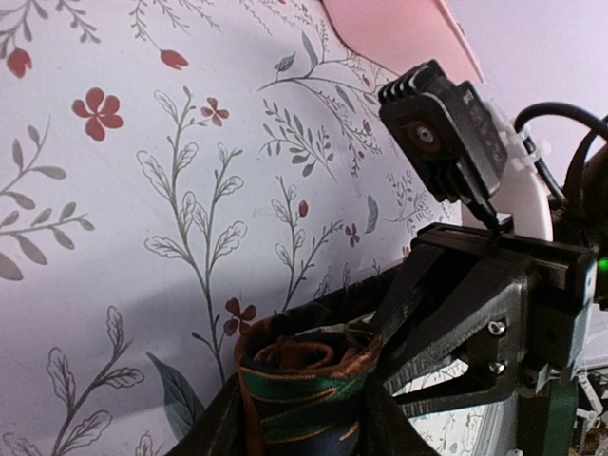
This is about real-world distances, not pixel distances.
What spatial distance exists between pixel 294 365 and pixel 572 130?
30.92 inches

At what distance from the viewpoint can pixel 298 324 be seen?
115 millimetres

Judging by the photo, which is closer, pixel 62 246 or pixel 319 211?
pixel 62 246

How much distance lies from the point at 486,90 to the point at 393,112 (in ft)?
2.311

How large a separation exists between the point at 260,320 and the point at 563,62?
0.814m

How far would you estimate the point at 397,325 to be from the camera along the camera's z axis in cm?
12.2

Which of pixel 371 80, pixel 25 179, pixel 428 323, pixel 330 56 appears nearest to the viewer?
pixel 25 179

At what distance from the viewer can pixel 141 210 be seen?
8.6 centimetres

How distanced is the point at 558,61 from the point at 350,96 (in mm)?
676

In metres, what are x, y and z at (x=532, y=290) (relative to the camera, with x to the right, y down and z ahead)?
(0.090, 0.026, 0.103)

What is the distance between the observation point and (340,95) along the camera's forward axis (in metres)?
0.197

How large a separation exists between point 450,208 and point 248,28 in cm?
29.0

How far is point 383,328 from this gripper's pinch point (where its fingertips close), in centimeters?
4.2

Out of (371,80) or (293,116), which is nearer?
(293,116)

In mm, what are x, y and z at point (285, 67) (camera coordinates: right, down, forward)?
(-8, -82, 157)

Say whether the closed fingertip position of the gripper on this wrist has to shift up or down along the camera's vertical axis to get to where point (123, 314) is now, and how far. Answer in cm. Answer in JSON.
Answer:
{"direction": "up", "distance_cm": 2.8}

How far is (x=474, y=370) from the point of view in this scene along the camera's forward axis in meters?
0.118

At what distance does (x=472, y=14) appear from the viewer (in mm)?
592

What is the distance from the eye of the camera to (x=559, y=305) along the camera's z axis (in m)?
0.095

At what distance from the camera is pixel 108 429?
0.203 ft

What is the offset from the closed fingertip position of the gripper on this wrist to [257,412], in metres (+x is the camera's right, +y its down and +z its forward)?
(-0.011, -0.005, -0.023)

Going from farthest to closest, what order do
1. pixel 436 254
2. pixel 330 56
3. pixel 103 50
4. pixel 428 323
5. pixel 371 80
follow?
pixel 371 80
pixel 330 56
pixel 436 254
pixel 428 323
pixel 103 50

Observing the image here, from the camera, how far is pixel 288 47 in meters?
0.165

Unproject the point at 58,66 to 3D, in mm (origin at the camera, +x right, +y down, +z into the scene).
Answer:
(-73, -47, 70)

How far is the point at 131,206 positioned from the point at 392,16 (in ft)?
0.681

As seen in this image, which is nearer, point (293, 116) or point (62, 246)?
point (62, 246)

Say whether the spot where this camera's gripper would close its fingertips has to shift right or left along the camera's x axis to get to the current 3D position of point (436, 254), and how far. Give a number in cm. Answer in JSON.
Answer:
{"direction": "right", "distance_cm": 6.0}
